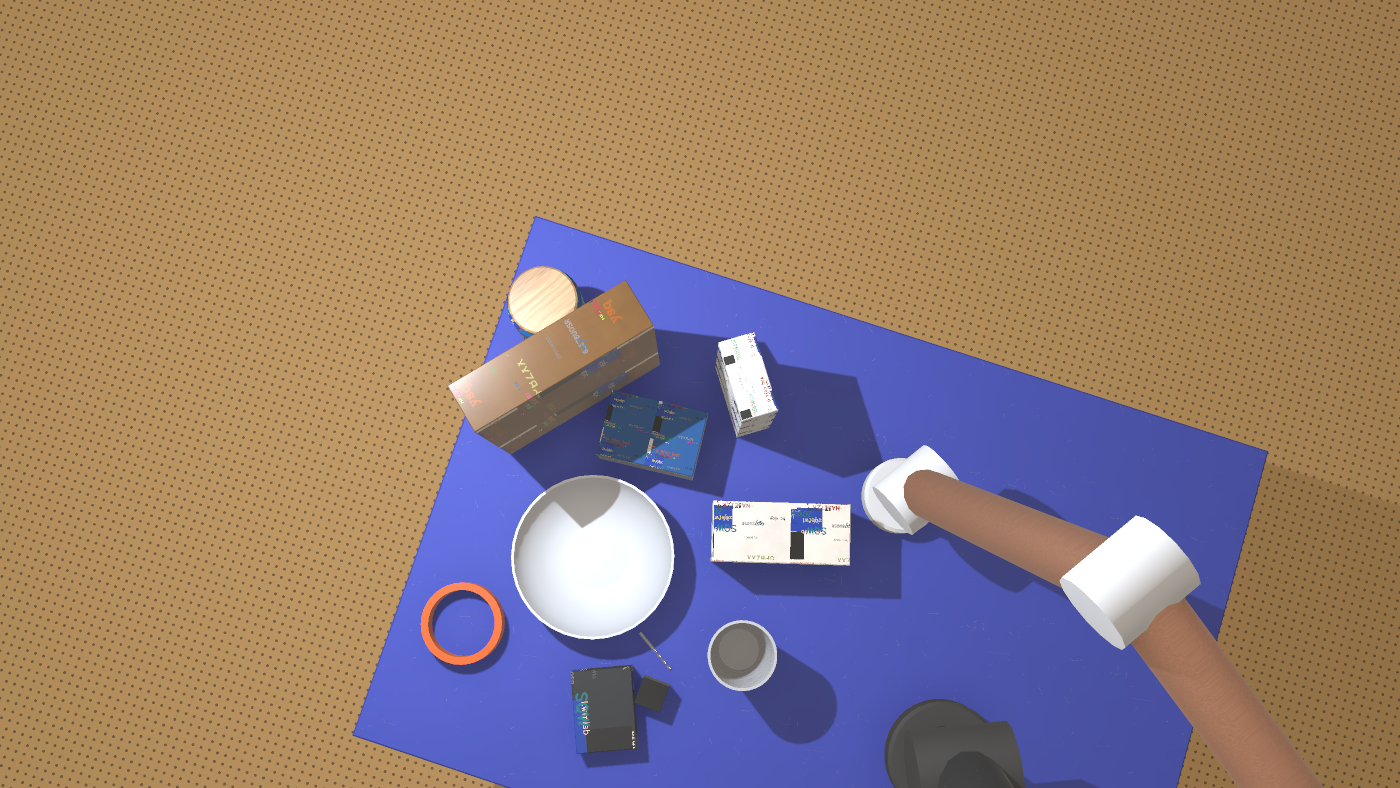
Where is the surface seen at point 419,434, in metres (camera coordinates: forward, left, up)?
(2.178, 0.460, -0.066)

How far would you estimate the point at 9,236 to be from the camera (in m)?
2.217

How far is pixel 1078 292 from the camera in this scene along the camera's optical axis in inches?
87.22

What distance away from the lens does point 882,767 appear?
1522mm

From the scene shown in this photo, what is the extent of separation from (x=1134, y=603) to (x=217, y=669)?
1.639m

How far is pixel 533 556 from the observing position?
1532 mm

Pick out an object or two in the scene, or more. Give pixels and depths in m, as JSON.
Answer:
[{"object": "block", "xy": [651, 693], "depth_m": 1.501}, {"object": "cup", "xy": [742, 655], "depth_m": 1.534}]

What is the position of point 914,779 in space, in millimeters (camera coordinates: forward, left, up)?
(1382, -223, -401)

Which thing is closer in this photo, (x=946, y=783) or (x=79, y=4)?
(x=946, y=783)

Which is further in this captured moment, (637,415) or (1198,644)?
(637,415)

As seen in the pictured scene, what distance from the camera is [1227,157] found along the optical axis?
2.247 metres

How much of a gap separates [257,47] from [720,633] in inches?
55.44

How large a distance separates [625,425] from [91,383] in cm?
114.6

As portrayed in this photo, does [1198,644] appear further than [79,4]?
No

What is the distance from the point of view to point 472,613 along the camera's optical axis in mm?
1542

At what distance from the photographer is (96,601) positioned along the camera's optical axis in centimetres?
214.0

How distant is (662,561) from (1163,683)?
2.220 feet

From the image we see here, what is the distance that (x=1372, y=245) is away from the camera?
2.229 metres
